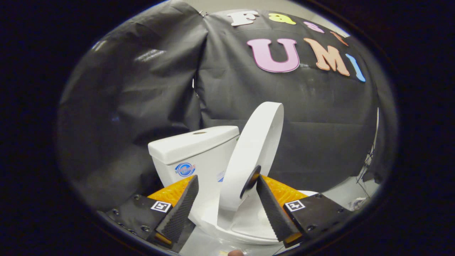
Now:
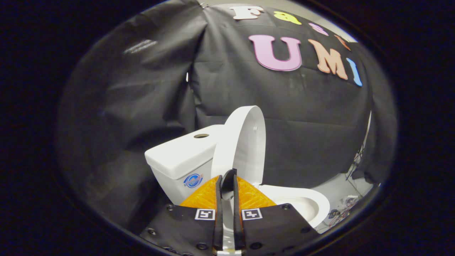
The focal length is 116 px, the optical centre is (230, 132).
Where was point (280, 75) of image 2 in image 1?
[280, 76]
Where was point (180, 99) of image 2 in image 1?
[186, 102]
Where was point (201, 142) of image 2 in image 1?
[197, 137]
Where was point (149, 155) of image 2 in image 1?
[150, 145]
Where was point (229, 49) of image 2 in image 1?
[230, 56]
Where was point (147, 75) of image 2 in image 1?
[155, 81]
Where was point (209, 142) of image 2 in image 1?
[204, 137]
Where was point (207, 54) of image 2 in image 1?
[210, 61]
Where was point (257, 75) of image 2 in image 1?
[257, 79]
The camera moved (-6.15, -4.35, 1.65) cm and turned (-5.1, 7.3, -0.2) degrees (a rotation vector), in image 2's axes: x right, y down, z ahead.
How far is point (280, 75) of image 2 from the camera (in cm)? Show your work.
Match in image 1: (280, 76)
Lens distortion: too large to triangulate
Estimated depth ≈ 51.3 cm
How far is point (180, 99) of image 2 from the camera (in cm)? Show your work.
Match in image 1: (186, 102)
Lens distortion: too large to triangulate
Estimated depth ≈ 47.0 cm
